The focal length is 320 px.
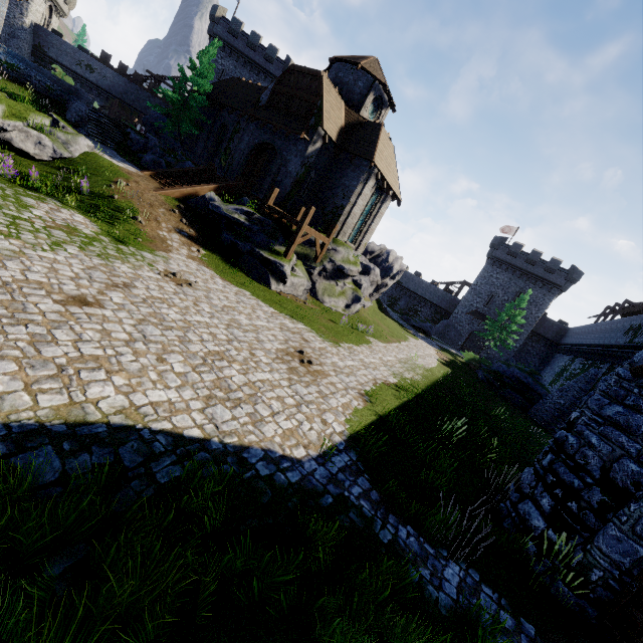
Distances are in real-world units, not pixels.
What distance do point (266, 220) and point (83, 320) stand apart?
1357 cm

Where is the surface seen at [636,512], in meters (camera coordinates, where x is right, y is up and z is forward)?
(5.86, -3.56, 5.98)

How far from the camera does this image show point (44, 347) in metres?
5.22

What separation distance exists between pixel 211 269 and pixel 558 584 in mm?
15266

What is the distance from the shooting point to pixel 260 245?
17.9 meters

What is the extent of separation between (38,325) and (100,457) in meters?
2.96

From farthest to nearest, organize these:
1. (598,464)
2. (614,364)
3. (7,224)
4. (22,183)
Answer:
(614,364) > (22,183) > (7,224) > (598,464)

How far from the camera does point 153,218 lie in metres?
15.5

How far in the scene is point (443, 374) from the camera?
2194 centimetres

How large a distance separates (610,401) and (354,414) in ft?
20.8

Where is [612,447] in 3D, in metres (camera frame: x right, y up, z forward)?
(6.49, -2.81, 7.18)

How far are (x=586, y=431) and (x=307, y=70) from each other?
81.4 ft

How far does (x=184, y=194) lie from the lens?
59.3 feet

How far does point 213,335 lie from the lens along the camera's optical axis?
8844 mm

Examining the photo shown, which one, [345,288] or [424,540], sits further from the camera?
[345,288]

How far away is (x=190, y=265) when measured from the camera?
1387 centimetres

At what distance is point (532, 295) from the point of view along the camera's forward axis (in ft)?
146

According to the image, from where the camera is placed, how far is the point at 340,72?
24.1 meters

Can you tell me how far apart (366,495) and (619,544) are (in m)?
4.75

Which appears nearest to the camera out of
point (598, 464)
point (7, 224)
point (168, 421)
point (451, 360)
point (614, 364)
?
point (168, 421)

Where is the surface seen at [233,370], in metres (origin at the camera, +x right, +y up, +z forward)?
(-2.10, -1.16, 7.68)

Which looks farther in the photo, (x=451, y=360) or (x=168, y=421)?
(x=451, y=360)

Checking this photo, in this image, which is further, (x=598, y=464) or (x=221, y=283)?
(x=221, y=283)
